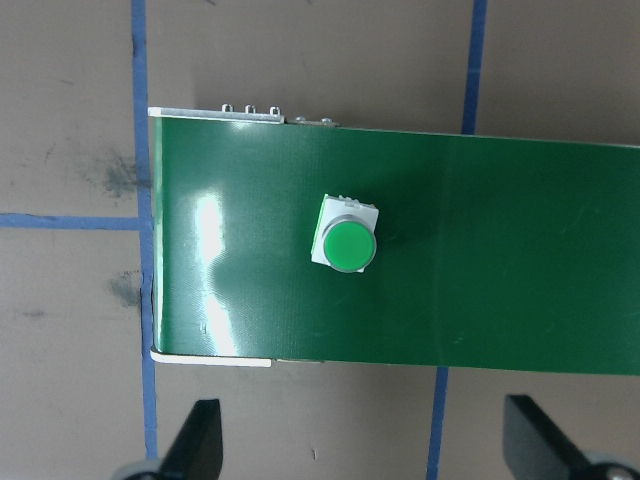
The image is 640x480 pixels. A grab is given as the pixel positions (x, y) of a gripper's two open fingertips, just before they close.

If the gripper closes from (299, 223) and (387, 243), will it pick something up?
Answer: Yes

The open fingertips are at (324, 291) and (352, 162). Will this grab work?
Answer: Yes

